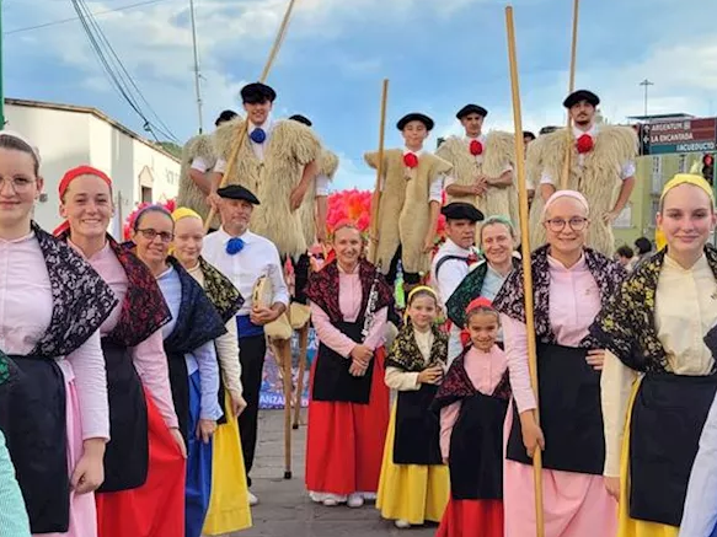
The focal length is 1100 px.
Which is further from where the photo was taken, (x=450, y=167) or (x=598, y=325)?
(x=450, y=167)

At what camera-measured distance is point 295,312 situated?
835 cm

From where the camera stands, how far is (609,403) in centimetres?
390

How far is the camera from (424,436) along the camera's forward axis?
6.80 m

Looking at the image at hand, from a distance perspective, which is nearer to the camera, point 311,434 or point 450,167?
point 311,434

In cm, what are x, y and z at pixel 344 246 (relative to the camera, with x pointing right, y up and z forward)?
(-9, 15, 757)

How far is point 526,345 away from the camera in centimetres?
459

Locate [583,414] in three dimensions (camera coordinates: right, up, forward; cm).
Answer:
(95, -62, 459)

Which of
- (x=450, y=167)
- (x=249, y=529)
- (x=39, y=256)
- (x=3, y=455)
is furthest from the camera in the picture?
(x=450, y=167)

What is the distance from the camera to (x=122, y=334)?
4233mm

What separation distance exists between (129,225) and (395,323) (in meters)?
2.43

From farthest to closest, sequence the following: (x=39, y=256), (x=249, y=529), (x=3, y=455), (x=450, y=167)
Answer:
(x=450, y=167)
(x=249, y=529)
(x=39, y=256)
(x=3, y=455)

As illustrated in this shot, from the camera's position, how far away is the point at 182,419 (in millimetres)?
5224

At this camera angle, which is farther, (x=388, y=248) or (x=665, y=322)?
(x=388, y=248)

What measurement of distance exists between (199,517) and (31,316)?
7.11 ft

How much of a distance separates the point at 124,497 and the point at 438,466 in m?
2.85

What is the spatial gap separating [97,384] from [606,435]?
5.82ft

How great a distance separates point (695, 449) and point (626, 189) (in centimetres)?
550

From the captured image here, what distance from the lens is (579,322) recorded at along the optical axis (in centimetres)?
458

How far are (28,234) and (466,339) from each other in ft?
9.53

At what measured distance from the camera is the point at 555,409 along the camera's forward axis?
4.62m

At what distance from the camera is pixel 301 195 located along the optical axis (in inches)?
357

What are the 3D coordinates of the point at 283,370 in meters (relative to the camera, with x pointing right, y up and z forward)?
(-0.61, -0.83, 8.91)
